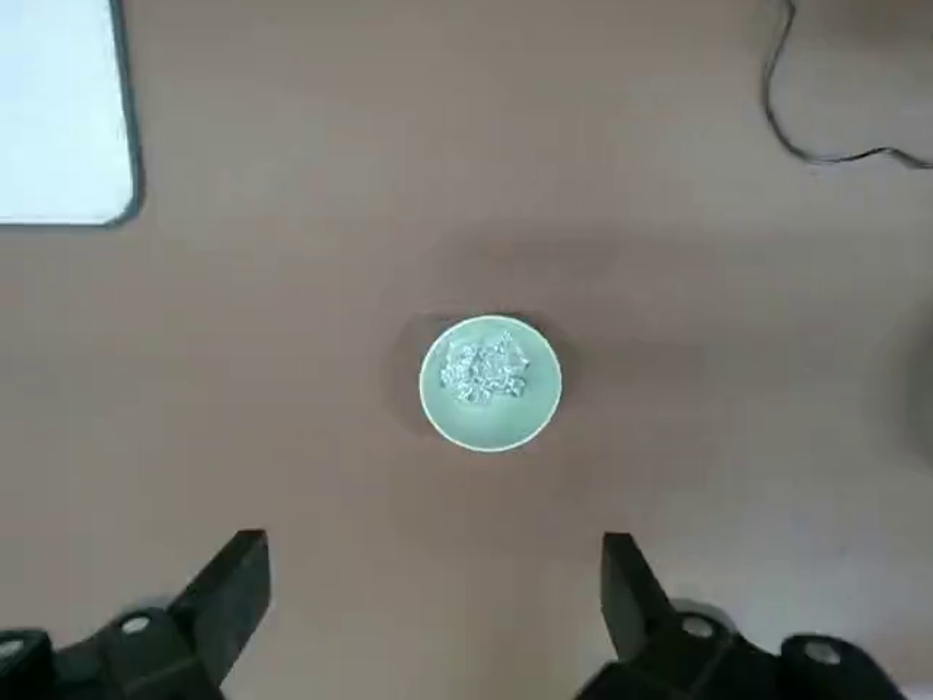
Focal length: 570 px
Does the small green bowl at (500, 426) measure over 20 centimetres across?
No
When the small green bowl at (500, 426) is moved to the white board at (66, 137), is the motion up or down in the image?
Up
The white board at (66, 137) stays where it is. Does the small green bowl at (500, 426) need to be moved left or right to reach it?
Left
